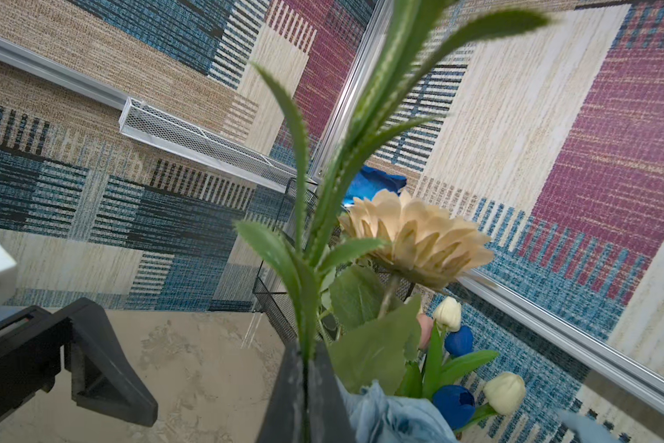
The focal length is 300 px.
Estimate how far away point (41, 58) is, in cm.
47.3
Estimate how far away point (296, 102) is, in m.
0.777
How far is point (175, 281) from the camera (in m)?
0.753
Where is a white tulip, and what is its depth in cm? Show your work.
Pixel: (506, 387)
Endpoints: (489, 403), (524, 383)
Size in pixels = √((524 - 489)² + (403 - 383)²) = 40 px
Real size ≈ 4.3 cm
Distance from the camera = focal length × real size / size in pixels = 300 × 4.3 / 40 = 32.2 cm
